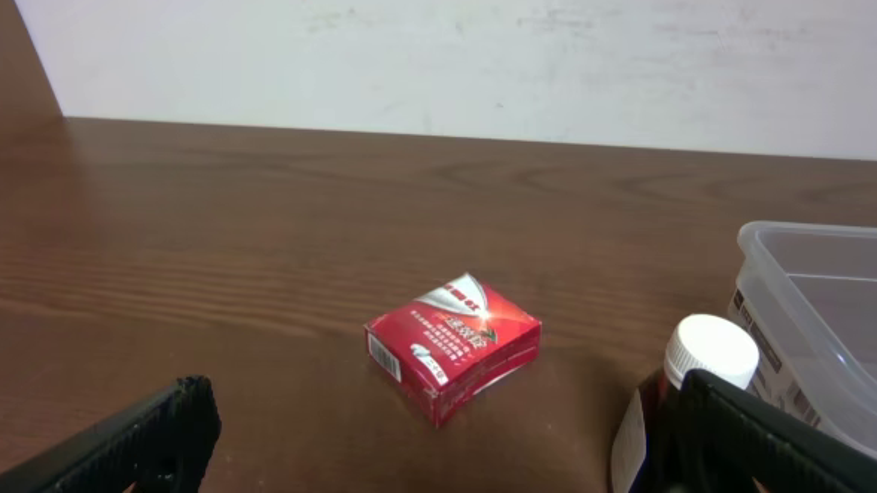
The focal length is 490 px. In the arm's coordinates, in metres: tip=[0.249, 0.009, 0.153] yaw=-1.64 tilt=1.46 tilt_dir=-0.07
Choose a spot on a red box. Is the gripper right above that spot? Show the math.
Red box: at (450, 343)
Where the gripper would land: below the image
Error right in the image ~ 0.014 m
Error up in the image ~ 0.136 m
Image right, in the arm's axes = (cos(yaw), sin(yaw)) = (cos(-1.64), sin(-1.64)) = (-0.069, -0.998)
Image up, in the arm's axes = (-sin(yaw), cos(yaw)) = (0.998, -0.069)
Move = error right * image right + error up * image up = 0.014 * (-0.069, -0.998) + 0.136 * (0.998, -0.069) = (0.135, -0.023) m
New position = tip + move = (0.249, 0.009) + (0.135, -0.023) = (0.384, -0.014) m
Distance to move = sqrt(0.135**2 + (-0.023)**2) = 0.137 m
Lined up (within 0.02 m)? 0.137 >= 0.02, so no
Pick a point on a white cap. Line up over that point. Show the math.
White cap: at (710, 346)
Where the gripper would land: below the image
Error right in the image ~ 0.108 m
Error up in the image ~ 0.069 m
Image right, in the arm's axes = (cos(yaw), sin(yaw)) = (cos(-1.64), sin(-1.64)) = (-0.069, -0.998)
Image up, in the arm's axes = (-sin(yaw), cos(yaw)) = (0.998, -0.069)
Move = error right * image right + error up * image up = 0.108 * (-0.069, -0.998) + 0.069 * (0.998, -0.069) = (0.061, -0.113) m
New position = tip + move = (0.249, 0.009) + (0.061, -0.113) = (0.310, -0.104) m
Distance to move = sqrt(0.061**2 + (-0.113)**2) = 0.128 m
Lined up before the move (within 0.02 m)? 0.128 >= 0.02, so no
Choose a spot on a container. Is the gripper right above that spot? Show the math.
Container: at (827, 393)
Where the gripper would land: below the image
Error right in the image ~ 0.182 m
Error up in the image ~ 0.081 m
Image right, in the arm's axes = (cos(yaw), sin(yaw)) = (cos(-1.64), sin(-1.64)) = (-0.069, -0.998)
Image up, in the arm's axes = (-sin(yaw), cos(yaw)) = (0.998, -0.069)
Move = error right * image right + error up * image up = 0.182 * (-0.069, -0.998) + 0.081 * (0.998, -0.069) = (0.068, -0.187) m
New position = tip + move = (0.249, 0.009) + (0.068, -0.187) = (0.317, -0.178) m
Distance to move = sqrt(0.068**2 + (-0.187)**2) = 0.199 m
Lined up (within 0.02 m)? 0.199 >= 0.02, so no
